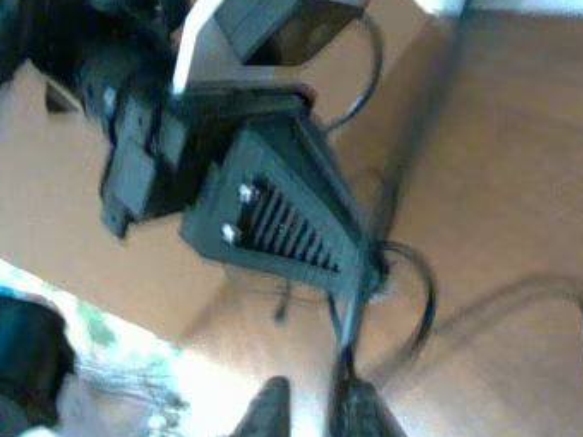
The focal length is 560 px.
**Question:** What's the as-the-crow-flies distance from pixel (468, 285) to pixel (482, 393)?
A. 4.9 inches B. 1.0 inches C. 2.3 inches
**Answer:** A. 4.9 inches

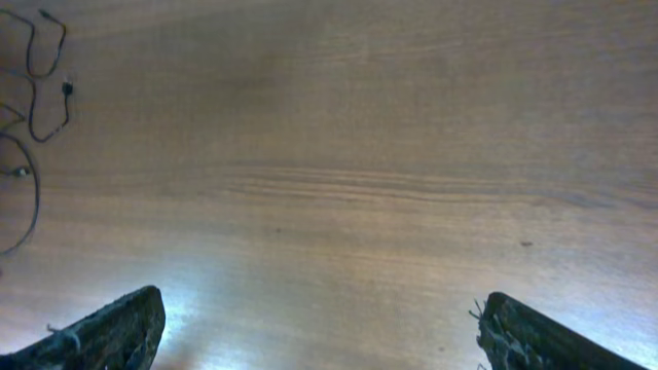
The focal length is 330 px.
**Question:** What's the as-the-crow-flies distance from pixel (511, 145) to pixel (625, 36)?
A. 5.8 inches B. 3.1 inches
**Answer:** A. 5.8 inches

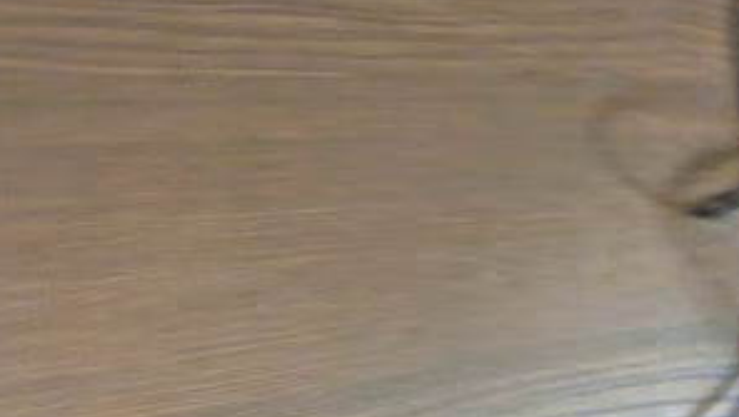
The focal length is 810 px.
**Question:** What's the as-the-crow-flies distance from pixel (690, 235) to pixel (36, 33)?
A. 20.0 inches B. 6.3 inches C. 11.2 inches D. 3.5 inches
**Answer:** C. 11.2 inches

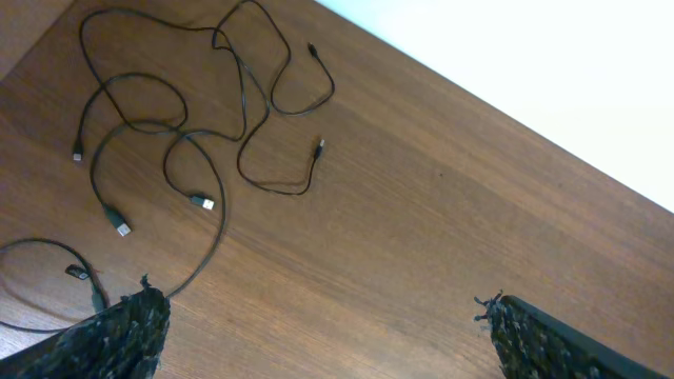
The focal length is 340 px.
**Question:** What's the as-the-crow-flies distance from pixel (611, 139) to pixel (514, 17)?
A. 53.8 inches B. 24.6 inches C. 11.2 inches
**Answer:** C. 11.2 inches

